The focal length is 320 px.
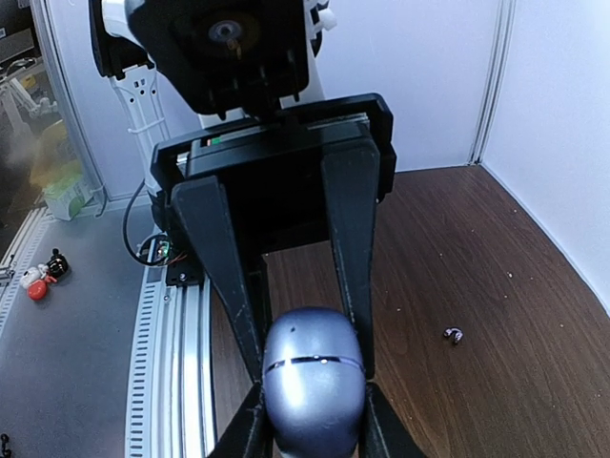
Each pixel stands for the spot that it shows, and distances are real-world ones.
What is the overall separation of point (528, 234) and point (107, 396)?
834mm

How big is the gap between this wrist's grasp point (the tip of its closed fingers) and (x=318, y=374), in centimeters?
3.0

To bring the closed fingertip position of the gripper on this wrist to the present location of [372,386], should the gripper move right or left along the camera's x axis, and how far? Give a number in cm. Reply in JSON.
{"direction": "right", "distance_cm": 1.7}

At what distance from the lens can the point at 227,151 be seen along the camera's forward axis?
113mm

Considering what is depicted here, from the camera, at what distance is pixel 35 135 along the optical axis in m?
0.70

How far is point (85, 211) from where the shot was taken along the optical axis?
26.57 inches

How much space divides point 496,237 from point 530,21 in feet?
1.67

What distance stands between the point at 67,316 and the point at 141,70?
43.8cm

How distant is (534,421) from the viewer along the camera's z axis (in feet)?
1.04

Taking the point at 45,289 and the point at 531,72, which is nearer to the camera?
the point at 45,289

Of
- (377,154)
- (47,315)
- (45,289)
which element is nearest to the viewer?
(377,154)

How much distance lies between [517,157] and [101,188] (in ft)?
3.37

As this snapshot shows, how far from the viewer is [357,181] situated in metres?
0.10

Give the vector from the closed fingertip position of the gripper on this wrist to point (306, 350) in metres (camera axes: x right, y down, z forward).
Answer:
(-0.002, -0.025, -0.018)

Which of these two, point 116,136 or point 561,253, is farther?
point 116,136

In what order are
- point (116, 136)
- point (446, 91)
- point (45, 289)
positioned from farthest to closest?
point (446, 91), point (116, 136), point (45, 289)

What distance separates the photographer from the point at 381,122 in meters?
0.12

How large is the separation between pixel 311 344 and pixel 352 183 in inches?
2.11

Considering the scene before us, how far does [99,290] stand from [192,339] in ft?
0.74

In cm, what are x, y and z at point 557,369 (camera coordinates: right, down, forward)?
(38.5, 22.2, 36.6)

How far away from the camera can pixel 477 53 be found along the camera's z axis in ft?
2.11

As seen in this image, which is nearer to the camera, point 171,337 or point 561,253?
point 171,337

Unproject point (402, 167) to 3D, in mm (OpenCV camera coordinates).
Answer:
(249, -159, 831)

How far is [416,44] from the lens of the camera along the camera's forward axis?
61.2cm

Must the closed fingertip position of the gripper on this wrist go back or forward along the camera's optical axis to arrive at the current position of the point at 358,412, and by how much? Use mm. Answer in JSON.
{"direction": "back", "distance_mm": 22}

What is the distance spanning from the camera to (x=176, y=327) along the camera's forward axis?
0.45 meters

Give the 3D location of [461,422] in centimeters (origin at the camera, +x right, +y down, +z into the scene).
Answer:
(19.9, 25.4, 33.6)
